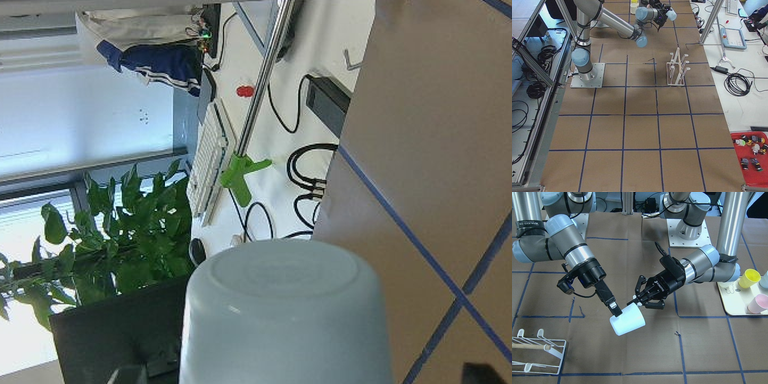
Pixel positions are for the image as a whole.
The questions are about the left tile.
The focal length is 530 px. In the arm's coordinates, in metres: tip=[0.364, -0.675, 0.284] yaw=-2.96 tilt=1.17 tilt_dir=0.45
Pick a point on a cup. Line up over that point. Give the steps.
Cup: at (287, 347)
Where the gripper would land: (299, 378)
Gap right in the image ≈ 0.014 m, after correcting for the viewing angle (in raw pixels, the point is left of the landing spot)
Gap up in the image ≈ 0.024 m
Image right, in the arm's axes = (cos(yaw), sin(yaw)) = (cos(-2.96), sin(-2.96)) = (-0.984, -0.181)
Image up, in the arm's axes = (-sin(yaw), cos(yaw)) = (0.181, -0.984)
Move = gap right × image right + gap up × image up = 0.014 × (-0.984, -0.181) + 0.024 × (0.181, -0.984) = (-0.009, -0.026) m
Target = tip + move = (0.364, -0.675) + (-0.009, -0.026) = (0.355, -0.701) m
Distance to move = √((-0.009)² + (-0.026)²) = 0.028 m
Lined up before moving (within 0.02 m)? 0.028 ≥ 0.02, so no
